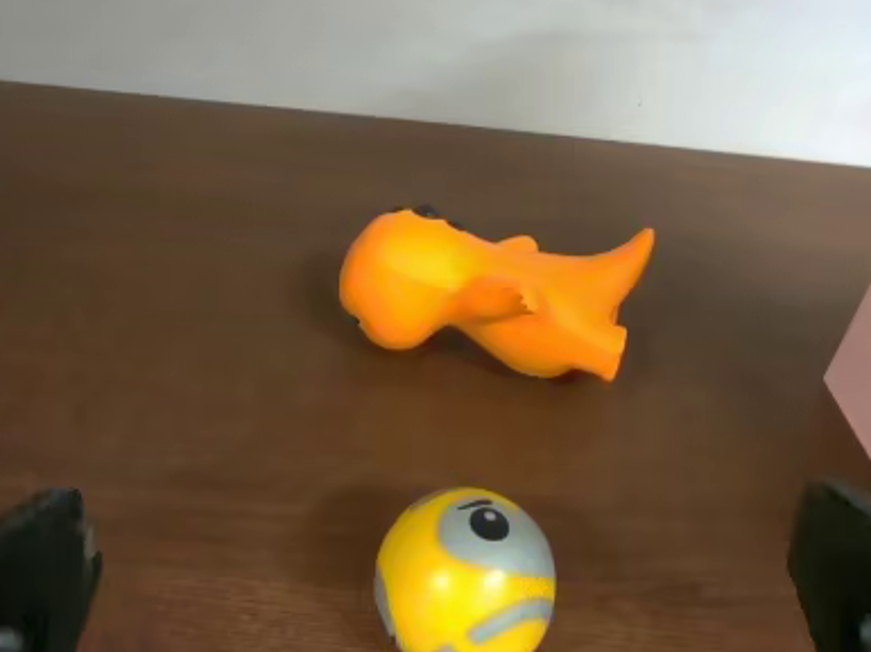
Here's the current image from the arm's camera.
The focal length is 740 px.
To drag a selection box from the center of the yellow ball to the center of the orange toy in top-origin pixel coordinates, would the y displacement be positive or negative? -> negative
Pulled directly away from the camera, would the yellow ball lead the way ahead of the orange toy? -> no
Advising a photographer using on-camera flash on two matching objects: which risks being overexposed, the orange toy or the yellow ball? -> the yellow ball
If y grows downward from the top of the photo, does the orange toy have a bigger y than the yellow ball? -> no
